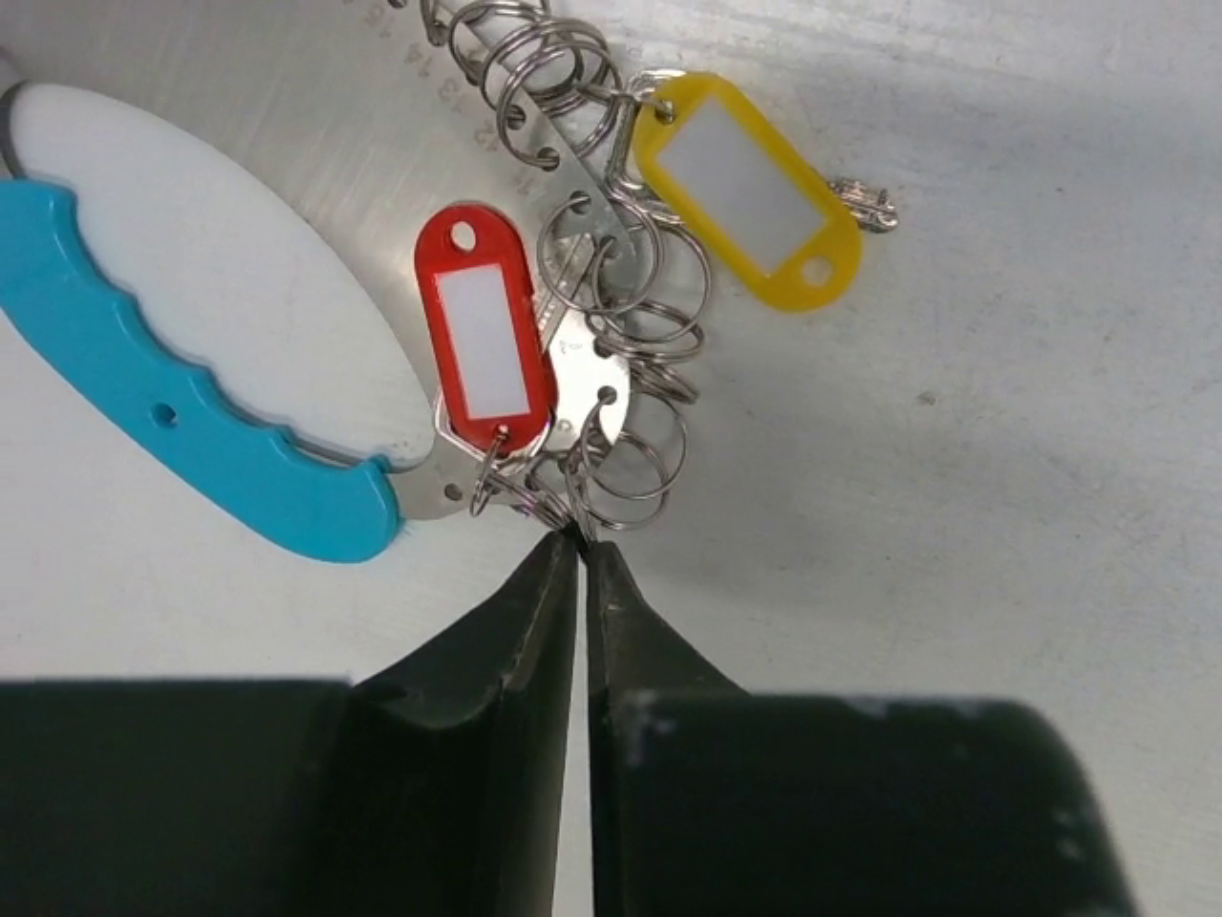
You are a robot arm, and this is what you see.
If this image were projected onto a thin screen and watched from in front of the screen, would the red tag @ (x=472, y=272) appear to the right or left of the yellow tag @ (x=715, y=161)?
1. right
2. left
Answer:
2
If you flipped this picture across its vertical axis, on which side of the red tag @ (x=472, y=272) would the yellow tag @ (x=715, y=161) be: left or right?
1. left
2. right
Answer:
1
